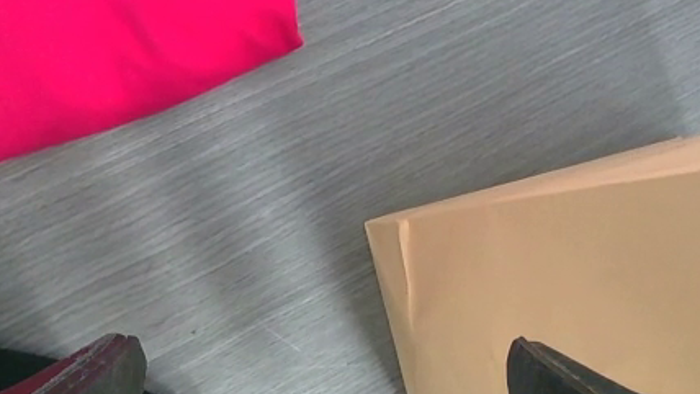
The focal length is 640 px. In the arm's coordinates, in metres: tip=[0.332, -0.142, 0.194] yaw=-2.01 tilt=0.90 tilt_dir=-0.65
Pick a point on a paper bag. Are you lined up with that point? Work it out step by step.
Paper bag: pixel (687, 267)
Where the gripper would land if lowered vertically: (238, 308)
Gap right in the image ≈ 0.070 m
Gap up in the image ≈ 0.018 m
Image right, in the arm's axes = (cos(yaw), sin(yaw)) = (cos(-2.01), sin(-2.01)) = (-0.425, -0.905)
Image up, in the arm's axes = (-sin(yaw), cos(yaw)) = (0.905, -0.425)
Move = gap right × image right + gap up × image up = 0.070 × (-0.425, -0.905) + 0.018 × (0.905, -0.425) = (-0.013, -0.071) m
Goal = tip + move = (0.332, -0.142) + (-0.013, -0.071) = (0.319, -0.213) m
Length of the move = √((-0.013)² + (-0.071)²) = 0.072 m
Lined up (within 0.02 m)? 0.072 ≥ 0.02, so no
